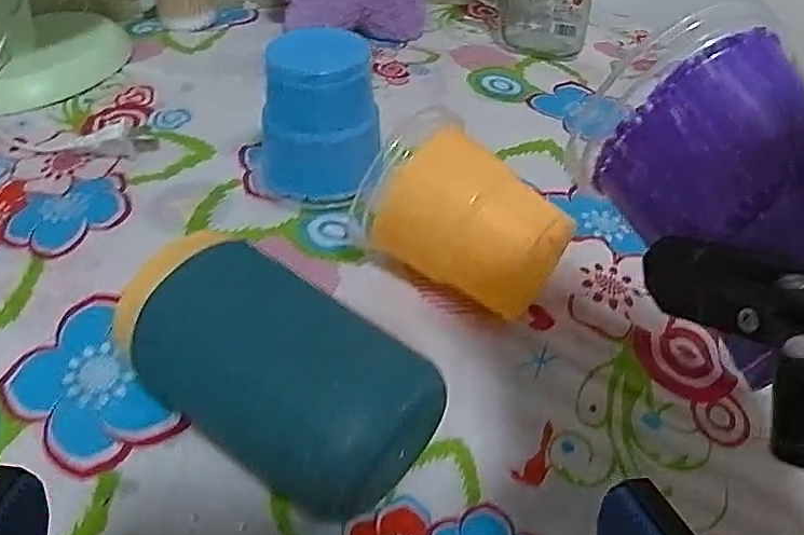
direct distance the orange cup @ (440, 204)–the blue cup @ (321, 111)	0.084 metres
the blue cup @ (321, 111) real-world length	0.091 metres
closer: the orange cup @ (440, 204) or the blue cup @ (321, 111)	the orange cup
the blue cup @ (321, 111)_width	0.057 metres
